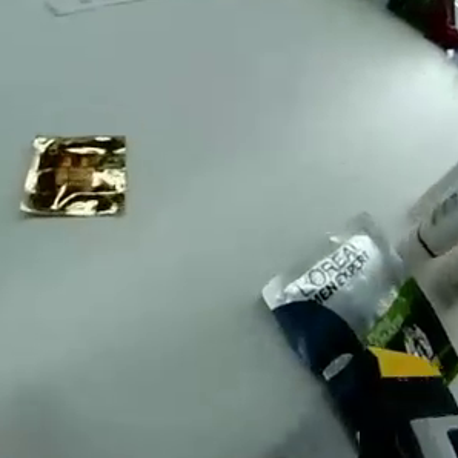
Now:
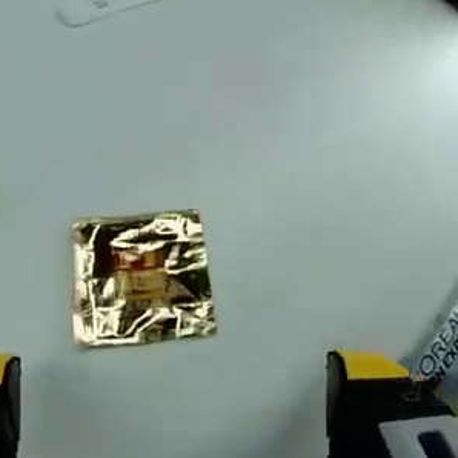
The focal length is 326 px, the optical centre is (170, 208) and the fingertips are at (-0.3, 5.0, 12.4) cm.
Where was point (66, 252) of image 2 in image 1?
[25, 158]
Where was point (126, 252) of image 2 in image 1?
[68, 155]
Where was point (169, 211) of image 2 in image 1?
[105, 135]
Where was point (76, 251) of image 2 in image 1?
[32, 156]
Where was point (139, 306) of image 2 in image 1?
[71, 190]
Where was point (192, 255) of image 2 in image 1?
[116, 162]
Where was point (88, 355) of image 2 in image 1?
[29, 220]
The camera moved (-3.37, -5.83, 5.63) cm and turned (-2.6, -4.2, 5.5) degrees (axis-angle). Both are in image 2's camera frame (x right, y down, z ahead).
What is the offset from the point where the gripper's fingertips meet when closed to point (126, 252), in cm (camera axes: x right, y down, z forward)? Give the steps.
In image 1: (68, 155)
Lens distortion: small
Corrected for the turn = (68, 155) rotated by (2.6, 4.2, -5.5) degrees = (88, 150)
Disparity in y = 150 - 252 = -102 px
Pixels from centre = 150 - 208 = -58 px
Depth = (focal length * move down - pixels from centre * move ahead) / disparity = (326 * (-5.83) - (-58) * 5.63) / (-102) = (-1900.58 - (-326.54)) / (-102) = -1574.04 / (-102) = 15.4 cm
Right of the camera = (x - centre x) * depth / focal length = (126 - 170) * 15.4 / 326 = -2.1 cm
Down from the camera = (y - centre y) * depth / focal length = (252 - 208) * 15.4 / 326 = 2.1 cm
From the fingertips = (right, down, depth) - fingertips = (-2.1, 2.1, 15.4) - (-0.3, 5.0, 12.4) = (-1.8, -2.9, 3.0) cm
Between the fingers? no
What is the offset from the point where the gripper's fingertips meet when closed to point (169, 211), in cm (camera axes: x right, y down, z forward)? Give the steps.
In image 1: (105, 135)
Lens distortion: small
Corrected for the turn = (105, 135) rotated by (2.6, 4.2, -5.5) degrees = (122, 126)
Disparity in y = 126 - 211 = -85 px
Pixels from centre = 126 - 208 = -82 px
Depth = (focal length * move down - pixels from centre * move ahead) / disparity = (326 * (-5.83) - (-82) * 5.63) / (-85) = (-1900.58 - (-461.66)) / (-85) = -1438.92 / (-85) = 16.9 cm
Right of the camera = (x - centre x) * depth / focal length = (169 - 170) * 16.9 / 326 = -0.1 cm
Down from the camera = (y - centre y) * depth / focal length = (211 - 208) * 16.9 / 326 = 0.2 cm
From the fingertips = (right, down, depth) - fingertips = (-0.1, 0.2, 16.9) - (-0.3, 5.0, 12.4) = (0.2, -4.8, 4.5) cm
Between the fingers? no
